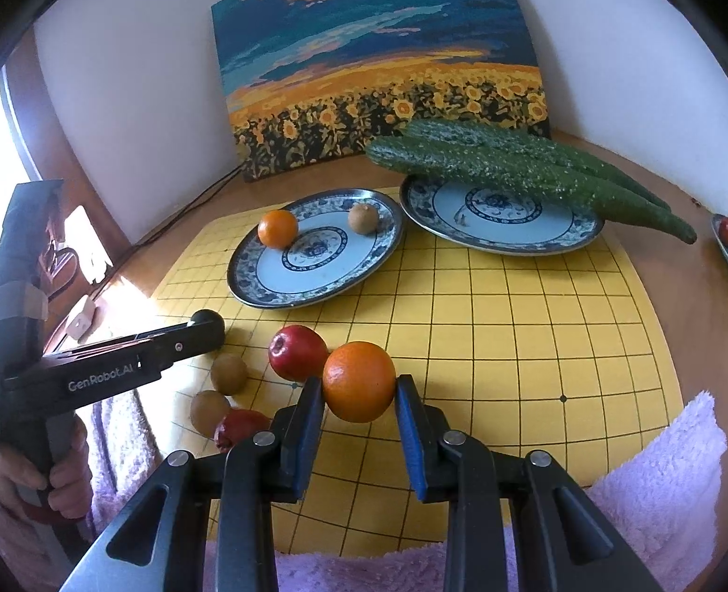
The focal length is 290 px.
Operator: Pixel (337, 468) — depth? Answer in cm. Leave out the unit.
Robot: 11.6
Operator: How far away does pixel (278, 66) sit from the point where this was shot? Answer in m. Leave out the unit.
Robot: 0.328
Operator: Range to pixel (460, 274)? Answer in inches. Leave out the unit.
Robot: 7.1
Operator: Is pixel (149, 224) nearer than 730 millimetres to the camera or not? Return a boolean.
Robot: true
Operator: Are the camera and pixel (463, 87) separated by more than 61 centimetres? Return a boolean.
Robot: false
